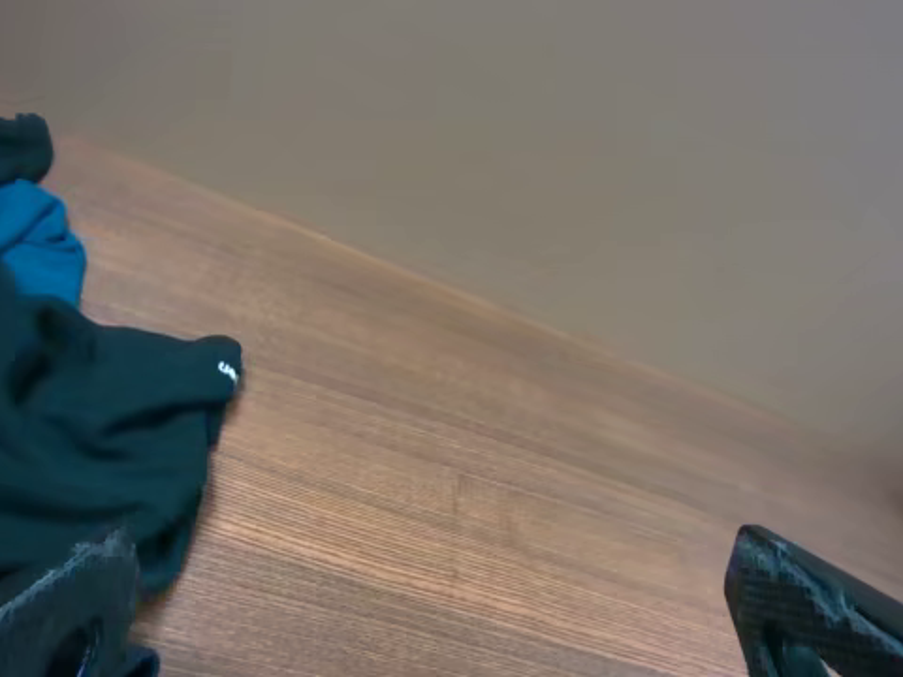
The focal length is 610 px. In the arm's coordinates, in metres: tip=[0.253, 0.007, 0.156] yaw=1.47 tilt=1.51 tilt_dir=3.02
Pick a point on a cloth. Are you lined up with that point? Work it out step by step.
Cloth: pixel (19, 224)
Spot straight below the gripper: below the image
Offset right in the image ≈ -0.227 m
Offset up in the image ≈ 0.305 m
Image right, in the arm's axes = (cos(yaw), sin(yaw)) = (cos(1.47), sin(1.47)) = (0.101, 0.995)
Image up, in the arm's axes = (-sin(yaw), cos(yaw)) = (-0.995, 0.101)
Move = offset right × image right + offset up × image up = -0.227 × (0.101, 0.995) + 0.305 × (-0.995, 0.101) = (-0.326, -0.195) m
Target = tip + move = (0.253, 0.007) + (-0.326, -0.195) = (-0.073, -0.188) m
Distance to move = √((-0.326)² + (-0.195)²) = 0.380 m
Lined up (within 0.02 m)? 0.380 ≥ 0.02, so no
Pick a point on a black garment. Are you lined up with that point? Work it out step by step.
Black garment: pixel (29, 420)
Spot straight below the gripper: below the image
Offset right in the image ≈ -0.132 m
Offset up in the image ≈ 0.148 m
Image right, in the arm's axes = (cos(yaw), sin(yaw)) = (cos(1.47), sin(1.47)) = (0.101, 0.995)
Image up, in the arm's axes = (-sin(yaw), cos(yaw)) = (-0.995, 0.101)
Move = offset right × image right + offset up × image up = -0.132 × (0.101, 0.995) + 0.148 × (-0.995, 0.101) = (-0.161, -0.116) m
Target = tip + move = (0.253, 0.007) + (-0.161, -0.116) = (0.092, -0.109) m
Distance to move = √((-0.161)² + (-0.116)²) = 0.198 m
Lined up (within 0.02 m)? 0.198 ≥ 0.02, so no
